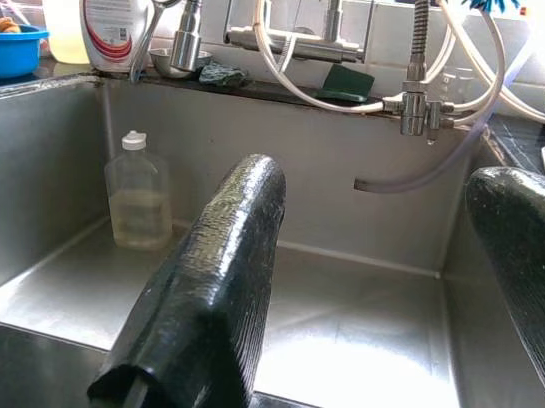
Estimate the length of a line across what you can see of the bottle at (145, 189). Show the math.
Physical size ≈ 8.2 cm
Endpoints: (108, 194), (168, 187)
Apparent size = √((168 - 108)² + (194 - 187)²) = 60 px
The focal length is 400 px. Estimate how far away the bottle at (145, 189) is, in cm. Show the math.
Depth = focal length · physical size / apparent size = 400 · 8.2 / 60 = 54.7 cm
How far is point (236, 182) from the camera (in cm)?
8.2
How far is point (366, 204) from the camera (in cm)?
55.7
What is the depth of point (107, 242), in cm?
57.6
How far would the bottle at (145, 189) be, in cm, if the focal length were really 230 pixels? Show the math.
Depth = focal length · physical size / apparent size = 230 · 8.2 / 60 = 31.4 cm
